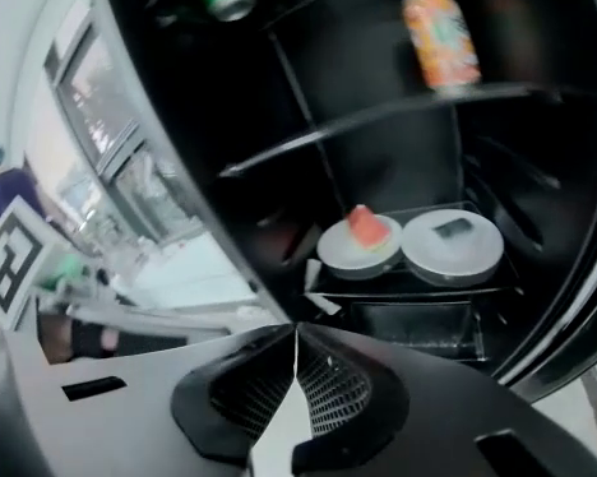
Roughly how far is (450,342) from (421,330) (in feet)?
0.298

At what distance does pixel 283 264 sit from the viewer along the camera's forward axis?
259mm

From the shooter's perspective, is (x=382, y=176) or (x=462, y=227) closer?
(x=462, y=227)

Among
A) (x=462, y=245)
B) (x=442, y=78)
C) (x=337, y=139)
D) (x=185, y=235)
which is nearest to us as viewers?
(x=442, y=78)

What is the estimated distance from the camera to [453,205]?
1.044ft

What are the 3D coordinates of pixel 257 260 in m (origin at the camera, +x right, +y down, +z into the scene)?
(-0.047, 0.026, 0.219)

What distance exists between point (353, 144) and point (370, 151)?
0.109 ft

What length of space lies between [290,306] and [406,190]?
1.000ft

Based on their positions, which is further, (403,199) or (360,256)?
(403,199)

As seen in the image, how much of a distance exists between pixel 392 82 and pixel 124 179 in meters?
1.330

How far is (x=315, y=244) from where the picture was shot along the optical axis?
0.333 metres

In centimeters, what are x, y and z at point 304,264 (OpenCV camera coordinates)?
(0.9, 4.0, 29.8)

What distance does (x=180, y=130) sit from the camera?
142 mm

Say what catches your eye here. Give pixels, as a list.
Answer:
- fridge [262, 72]
- orange can [442, 35]

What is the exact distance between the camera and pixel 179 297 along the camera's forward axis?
0.946 meters

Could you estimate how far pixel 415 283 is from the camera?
0.233m

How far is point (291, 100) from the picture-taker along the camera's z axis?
281 millimetres

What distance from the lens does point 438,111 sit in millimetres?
239
